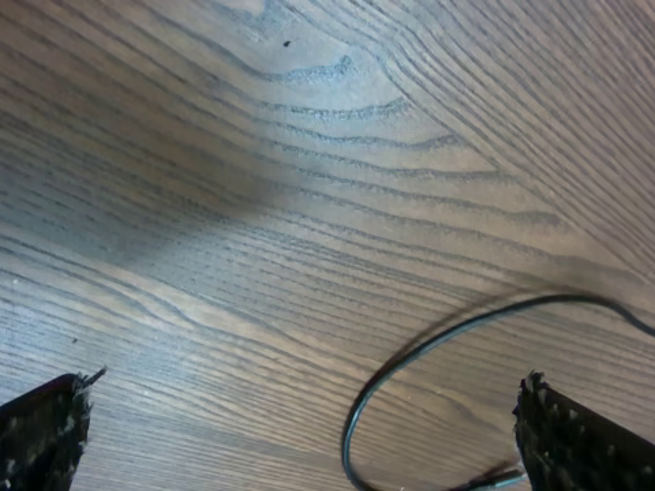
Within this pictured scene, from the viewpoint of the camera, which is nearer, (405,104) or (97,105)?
(97,105)

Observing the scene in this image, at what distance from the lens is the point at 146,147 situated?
0.167m

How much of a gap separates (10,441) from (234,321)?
5.63 inches

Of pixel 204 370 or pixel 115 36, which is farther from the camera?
pixel 204 370

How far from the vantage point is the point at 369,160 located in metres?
0.197

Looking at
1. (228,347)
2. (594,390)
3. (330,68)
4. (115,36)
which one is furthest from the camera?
(594,390)

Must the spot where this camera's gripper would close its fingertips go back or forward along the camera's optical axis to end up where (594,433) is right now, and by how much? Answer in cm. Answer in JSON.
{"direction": "back", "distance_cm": 2.2}

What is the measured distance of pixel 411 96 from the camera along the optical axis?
19.0 centimetres

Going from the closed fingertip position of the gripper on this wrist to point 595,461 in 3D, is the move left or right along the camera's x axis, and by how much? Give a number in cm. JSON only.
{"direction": "right", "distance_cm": 4.8}

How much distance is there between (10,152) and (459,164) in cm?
18.5

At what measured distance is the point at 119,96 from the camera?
0.157 metres

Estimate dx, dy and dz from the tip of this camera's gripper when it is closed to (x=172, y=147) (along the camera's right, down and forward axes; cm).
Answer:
(-5.5, -7.2, 7.5)

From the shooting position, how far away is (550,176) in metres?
0.230

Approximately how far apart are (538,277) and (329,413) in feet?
0.472

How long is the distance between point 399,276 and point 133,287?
0.127 meters

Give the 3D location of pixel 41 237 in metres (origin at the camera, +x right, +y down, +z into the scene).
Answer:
(-0.113, -0.003, 0.169)

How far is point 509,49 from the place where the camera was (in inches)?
7.64

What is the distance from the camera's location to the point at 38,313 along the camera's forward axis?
0.595 feet

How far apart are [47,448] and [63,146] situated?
0.118 metres

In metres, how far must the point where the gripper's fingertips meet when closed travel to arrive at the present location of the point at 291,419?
0.169

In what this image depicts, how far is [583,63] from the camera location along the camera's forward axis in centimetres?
20.7

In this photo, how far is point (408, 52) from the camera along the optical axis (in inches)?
7.14

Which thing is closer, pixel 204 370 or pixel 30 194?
pixel 30 194

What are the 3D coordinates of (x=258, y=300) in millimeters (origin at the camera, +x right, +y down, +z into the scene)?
(-33, 26, 211)

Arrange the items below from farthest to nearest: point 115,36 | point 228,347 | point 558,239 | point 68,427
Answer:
point 558,239
point 228,347
point 115,36
point 68,427

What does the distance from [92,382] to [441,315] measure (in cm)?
18.2

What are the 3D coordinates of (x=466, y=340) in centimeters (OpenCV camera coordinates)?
(8.1, 5.6, 26.3)
